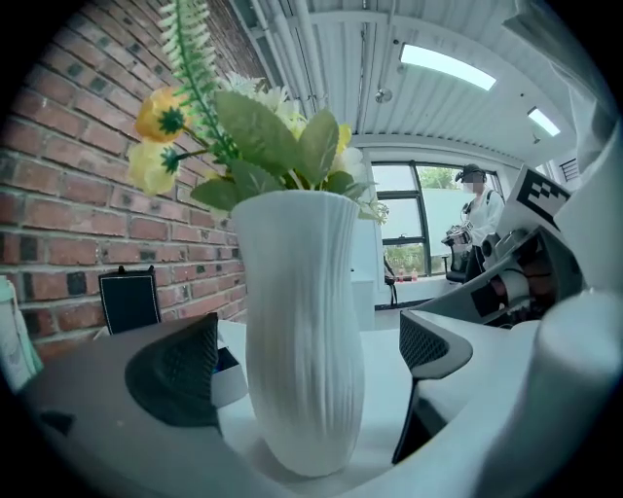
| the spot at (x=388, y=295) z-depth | 218.5 cm |
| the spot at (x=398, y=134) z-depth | 201.5 cm |
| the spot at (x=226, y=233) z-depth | 55.4 cm |
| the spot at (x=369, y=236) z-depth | 229.9 cm |
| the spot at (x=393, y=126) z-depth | 187.3 cm |
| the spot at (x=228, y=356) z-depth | 17.3 cm |
